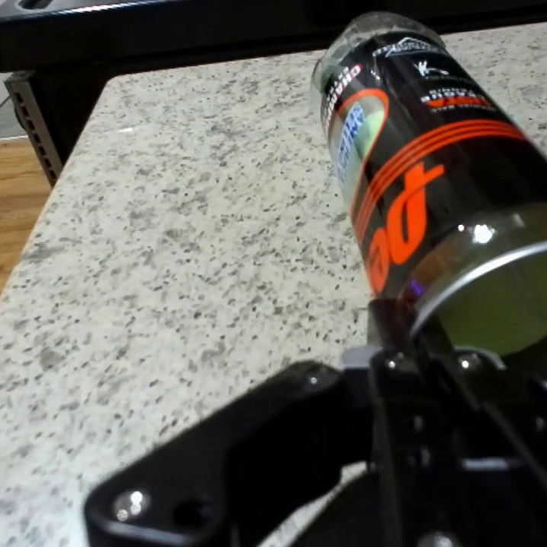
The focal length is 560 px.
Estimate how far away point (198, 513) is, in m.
0.087
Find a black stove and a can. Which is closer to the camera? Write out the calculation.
Black stove: pixel (67, 42), depth ≈ 46.4 cm
Can: pixel (490, 244), depth ≈ 14.6 cm
Compare the depths: 14.6 < 46.4
Closer: can
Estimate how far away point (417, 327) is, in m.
0.149
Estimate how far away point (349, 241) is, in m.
0.265
